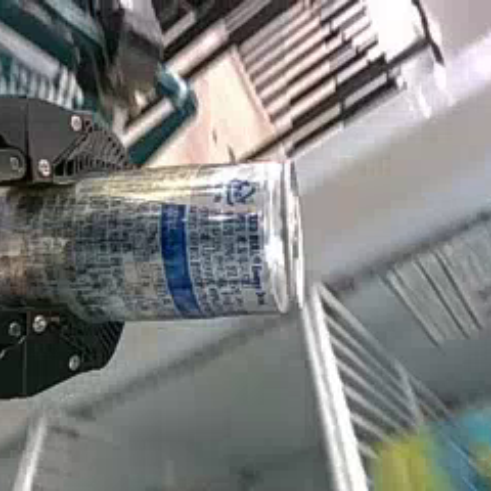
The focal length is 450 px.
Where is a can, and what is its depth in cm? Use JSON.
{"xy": [168, 242], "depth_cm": 14.0}
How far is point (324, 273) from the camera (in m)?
0.282
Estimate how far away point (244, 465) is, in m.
0.440
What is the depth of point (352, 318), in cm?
30.9
